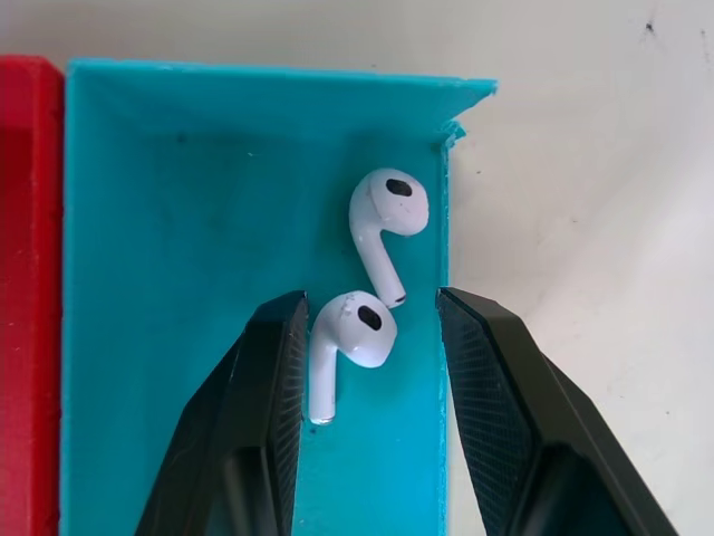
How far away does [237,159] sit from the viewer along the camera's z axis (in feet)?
0.371

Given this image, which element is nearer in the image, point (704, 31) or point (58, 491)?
point (58, 491)

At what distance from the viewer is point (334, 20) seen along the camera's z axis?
11.8cm

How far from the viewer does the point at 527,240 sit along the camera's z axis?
0.417ft

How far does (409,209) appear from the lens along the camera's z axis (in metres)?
0.102

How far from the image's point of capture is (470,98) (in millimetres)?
86

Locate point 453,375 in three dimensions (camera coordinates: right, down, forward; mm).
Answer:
(22, 24, 95)

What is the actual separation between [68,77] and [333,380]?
8.3cm

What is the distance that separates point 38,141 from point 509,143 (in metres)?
0.113

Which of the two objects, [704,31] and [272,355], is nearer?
[272,355]

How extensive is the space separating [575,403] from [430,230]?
0.205ft

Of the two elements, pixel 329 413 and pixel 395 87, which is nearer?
pixel 395 87

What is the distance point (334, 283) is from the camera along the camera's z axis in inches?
4.46

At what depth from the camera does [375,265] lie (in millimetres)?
105

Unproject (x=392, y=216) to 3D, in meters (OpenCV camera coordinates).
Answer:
(0.010, -0.012, 0.101)

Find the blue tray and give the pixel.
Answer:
(179, 279)

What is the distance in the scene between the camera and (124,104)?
0.092m

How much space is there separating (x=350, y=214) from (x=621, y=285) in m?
0.087
